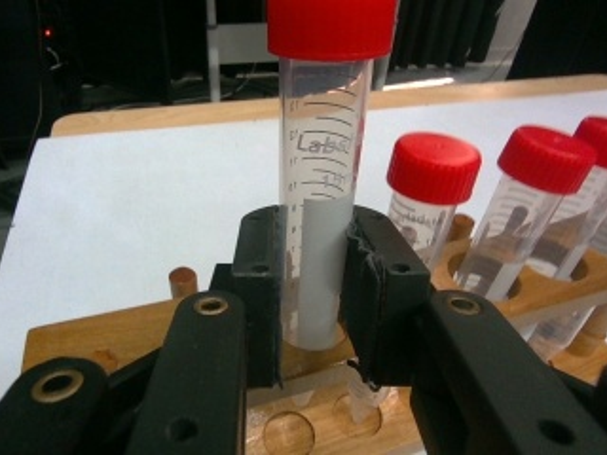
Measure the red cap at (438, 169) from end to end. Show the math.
Actual size ≈ 2.0 cm
Edge pixels: (391, 157), (475, 179)
Size in pixels = √((475 − 391)² + (179 − 157)²) = 87 px
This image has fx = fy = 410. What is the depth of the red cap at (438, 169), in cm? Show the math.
Distance = focal length × actual size / size in pixels = 410 × 2.0 / 87 = 9.4 cm
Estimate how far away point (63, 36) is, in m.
1.735
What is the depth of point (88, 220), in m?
0.280
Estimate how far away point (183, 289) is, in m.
0.145
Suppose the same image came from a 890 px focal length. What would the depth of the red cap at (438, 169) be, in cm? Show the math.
Distance = focal length × actual size / size in pixels = 890 × 2.0 / 87 = 20.5 cm
